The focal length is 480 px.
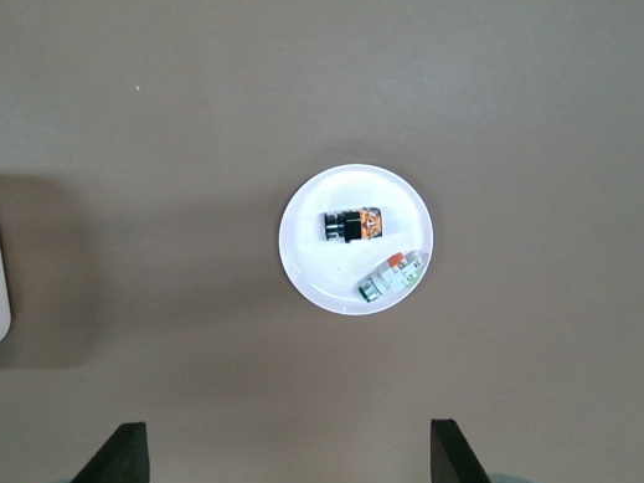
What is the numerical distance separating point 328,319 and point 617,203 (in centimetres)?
38.0

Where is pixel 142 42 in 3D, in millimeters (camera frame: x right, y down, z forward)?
(-206, -227, 553)

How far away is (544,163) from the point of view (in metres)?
0.570

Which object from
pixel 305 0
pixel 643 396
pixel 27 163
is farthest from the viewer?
pixel 643 396

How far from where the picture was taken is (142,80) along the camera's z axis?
56.1 centimetres

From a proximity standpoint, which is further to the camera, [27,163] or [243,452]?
[243,452]

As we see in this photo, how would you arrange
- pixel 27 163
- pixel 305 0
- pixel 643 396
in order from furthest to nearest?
pixel 643 396 → pixel 27 163 → pixel 305 0

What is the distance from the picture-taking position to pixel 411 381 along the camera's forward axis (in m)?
0.632

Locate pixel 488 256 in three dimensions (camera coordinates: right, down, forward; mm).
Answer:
(206, 19, 595)

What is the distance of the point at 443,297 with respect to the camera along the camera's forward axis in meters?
0.607

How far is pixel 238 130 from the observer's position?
22.46 inches

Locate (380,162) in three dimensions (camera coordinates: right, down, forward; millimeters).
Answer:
(69, -94, 575)

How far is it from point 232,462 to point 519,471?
1.317 ft

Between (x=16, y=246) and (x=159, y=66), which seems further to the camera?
(x=16, y=246)

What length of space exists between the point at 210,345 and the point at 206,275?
0.318 ft

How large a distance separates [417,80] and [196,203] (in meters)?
0.299

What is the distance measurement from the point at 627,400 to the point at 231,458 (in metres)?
0.544

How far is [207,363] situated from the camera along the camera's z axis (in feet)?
2.078

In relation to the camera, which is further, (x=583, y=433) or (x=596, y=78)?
(x=583, y=433)

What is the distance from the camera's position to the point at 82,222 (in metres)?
0.598

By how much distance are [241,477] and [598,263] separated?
557 mm

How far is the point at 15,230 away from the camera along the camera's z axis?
60.1 centimetres

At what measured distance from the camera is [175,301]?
61.6 centimetres
